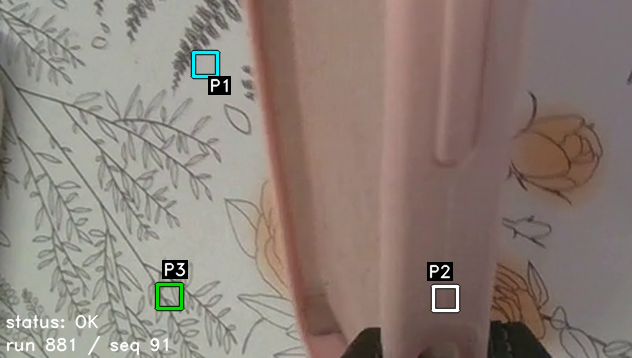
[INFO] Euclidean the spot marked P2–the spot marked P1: 11.4 cm.
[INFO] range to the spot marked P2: 6.2 cm.
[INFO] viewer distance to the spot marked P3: 17.7 cm.
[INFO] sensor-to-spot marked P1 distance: 16.0 cm.
